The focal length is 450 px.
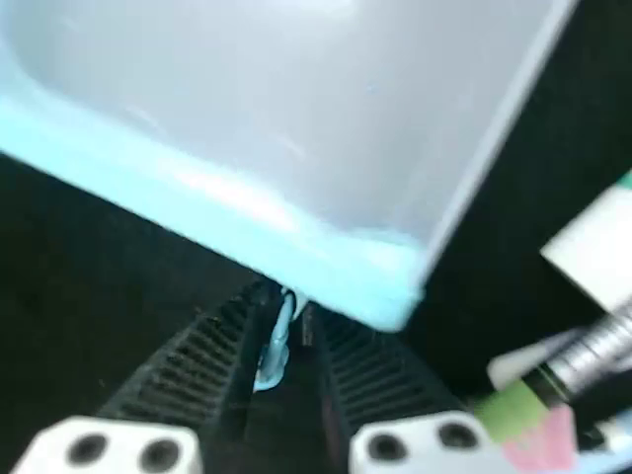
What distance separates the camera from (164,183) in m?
0.122

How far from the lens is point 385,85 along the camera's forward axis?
0.109 m

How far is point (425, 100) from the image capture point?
10.9 centimetres

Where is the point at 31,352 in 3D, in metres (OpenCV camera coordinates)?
(-0.087, 0.038, 0.140)

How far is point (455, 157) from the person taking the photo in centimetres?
11.2

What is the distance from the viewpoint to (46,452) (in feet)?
0.232

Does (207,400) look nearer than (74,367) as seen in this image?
Yes

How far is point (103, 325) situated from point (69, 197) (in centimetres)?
3.9

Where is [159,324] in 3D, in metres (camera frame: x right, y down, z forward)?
(-0.045, 0.028, 0.133)

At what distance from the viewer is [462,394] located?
0.416 ft

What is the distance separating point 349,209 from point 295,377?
52 mm

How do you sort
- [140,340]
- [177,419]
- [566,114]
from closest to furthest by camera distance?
1. [177,419]
2. [566,114]
3. [140,340]

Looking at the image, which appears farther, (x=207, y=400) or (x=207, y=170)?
(x=207, y=170)

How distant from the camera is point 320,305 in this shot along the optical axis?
0.395 feet

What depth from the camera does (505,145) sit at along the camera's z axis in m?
0.109

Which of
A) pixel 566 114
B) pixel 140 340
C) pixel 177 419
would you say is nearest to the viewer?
pixel 177 419

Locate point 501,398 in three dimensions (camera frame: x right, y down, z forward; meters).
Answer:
(0.048, 0.042, 0.113)

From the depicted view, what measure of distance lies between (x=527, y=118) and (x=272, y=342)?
3.38 inches

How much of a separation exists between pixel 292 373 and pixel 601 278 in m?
0.082

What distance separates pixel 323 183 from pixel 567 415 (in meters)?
0.084

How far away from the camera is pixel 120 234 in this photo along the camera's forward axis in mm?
127

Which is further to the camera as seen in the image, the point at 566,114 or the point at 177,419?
the point at 566,114

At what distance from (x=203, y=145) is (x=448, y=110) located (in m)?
0.063
